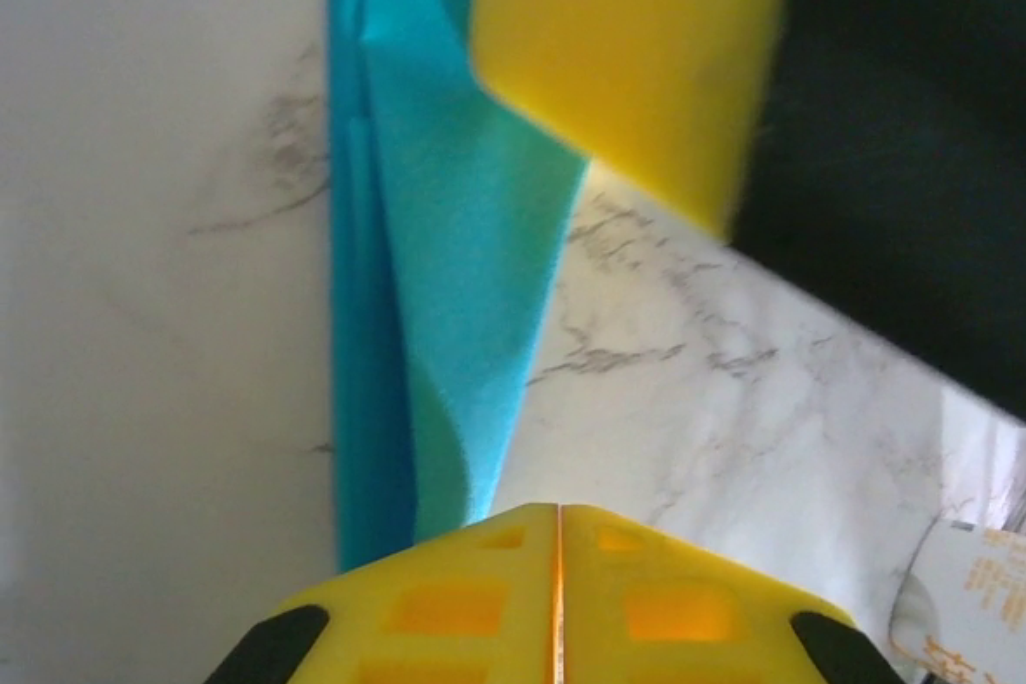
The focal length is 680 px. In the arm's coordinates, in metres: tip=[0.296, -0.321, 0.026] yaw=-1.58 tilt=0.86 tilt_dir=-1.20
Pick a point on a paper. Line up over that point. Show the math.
Paper: at (444, 227)
Where the gripper would land: (498, 508)
Gap right in the picture ≈ -0.011 m
Gap up in the picture ≈ 0.043 m
Picture right, in the arm's axes = (cos(yaw), sin(yaw)) = (cos(-1.58), sin(-1.58)) = (-0.009, -1.000)
Picture up, in the arm's axes = (-sin(yaw), cos(yaw)) = (1.000, -0.009)
Move = gap right * picture right + gap up * picture up = -0.011 * (-0.009, -1.000) + 0.043 * (1.000, -0.009) = (0.043, 0.011) m
Goal = tip + move = (0.296, -0.321) + (0.043, 0.011) = (0.339, -0.310) m
Length of the move = sqrt(0.043^2 + 0.011^2) = 0.044 m
Lined up before the move (within 0.02 m)? 0.044 >= 0.02, so no
